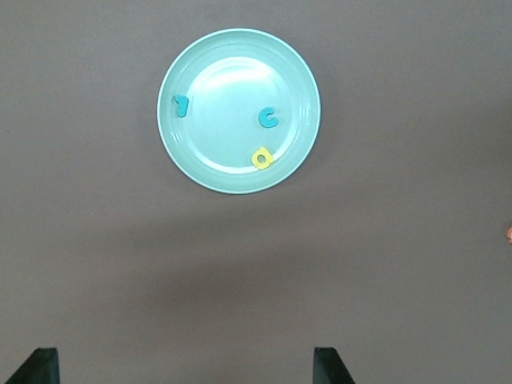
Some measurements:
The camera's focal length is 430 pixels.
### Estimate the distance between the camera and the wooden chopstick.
Not in the image

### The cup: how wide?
Not in frame

### Do you have the green plate in sight? Yes or no?
Yes

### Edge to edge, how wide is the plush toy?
Not in the image

